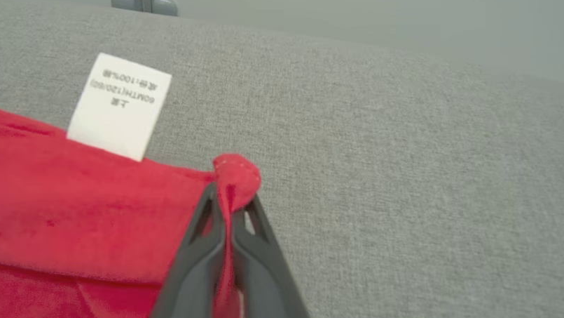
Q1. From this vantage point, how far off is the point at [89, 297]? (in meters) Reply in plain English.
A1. The point at [89, 297] appears at a camera distance of 0.112 meters.

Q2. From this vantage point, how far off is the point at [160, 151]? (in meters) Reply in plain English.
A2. The point at [160, 151] appears at a camera distance of 0.167 meters.

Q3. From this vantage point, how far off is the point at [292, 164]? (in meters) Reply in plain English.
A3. The point at [292, 164] appears at a camera distance of 0.183 meters.

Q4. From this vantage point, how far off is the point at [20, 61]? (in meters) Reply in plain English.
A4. The point at [20, 61] appears at a camera distance of 0.188 meters.

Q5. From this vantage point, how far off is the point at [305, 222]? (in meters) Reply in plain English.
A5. The point at [305, 222] appears at a camera distance of 0.162 meters.

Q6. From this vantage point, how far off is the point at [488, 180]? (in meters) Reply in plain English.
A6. The point at [488, 180] appears at a camera distance of 0.211 meters.

